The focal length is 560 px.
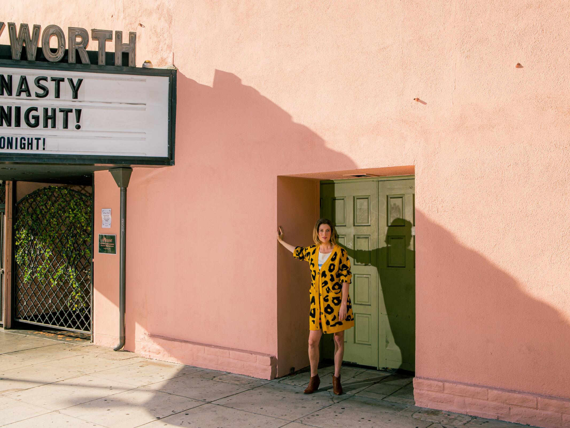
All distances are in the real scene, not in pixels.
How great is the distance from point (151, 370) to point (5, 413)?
6.29ft

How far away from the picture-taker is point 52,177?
9.16 meters

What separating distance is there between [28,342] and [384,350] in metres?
5.58

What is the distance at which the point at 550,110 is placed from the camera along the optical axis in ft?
16.1

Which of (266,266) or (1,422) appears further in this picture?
(266,266)

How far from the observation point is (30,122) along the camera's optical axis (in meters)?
7.05

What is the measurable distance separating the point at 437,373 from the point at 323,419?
48.5 inches

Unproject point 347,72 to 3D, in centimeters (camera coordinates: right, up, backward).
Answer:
(67, 153, -606)

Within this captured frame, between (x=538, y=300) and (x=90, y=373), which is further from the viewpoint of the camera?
(x=90, y=373)

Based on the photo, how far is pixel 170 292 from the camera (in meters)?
7.57

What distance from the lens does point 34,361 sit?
7466 millimetres

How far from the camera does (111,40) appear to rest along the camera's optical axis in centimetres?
730

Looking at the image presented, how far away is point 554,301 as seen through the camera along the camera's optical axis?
4894mm

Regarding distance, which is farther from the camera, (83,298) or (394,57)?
(83,298)

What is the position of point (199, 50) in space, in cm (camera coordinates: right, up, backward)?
(-112, 214, -734)

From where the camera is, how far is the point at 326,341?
7.24m

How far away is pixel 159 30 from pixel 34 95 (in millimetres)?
1903

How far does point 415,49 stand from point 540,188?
183 cm

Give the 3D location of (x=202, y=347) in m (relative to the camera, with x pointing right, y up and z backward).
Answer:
(-1.05, -1.70, -7.14)

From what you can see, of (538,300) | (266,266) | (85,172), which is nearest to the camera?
(538,300)

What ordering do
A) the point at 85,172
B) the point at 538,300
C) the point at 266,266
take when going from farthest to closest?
the point at 85,172, the point at 266,266, the point at 538,300

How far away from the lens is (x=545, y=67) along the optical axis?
494cm

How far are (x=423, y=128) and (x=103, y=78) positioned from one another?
421cm
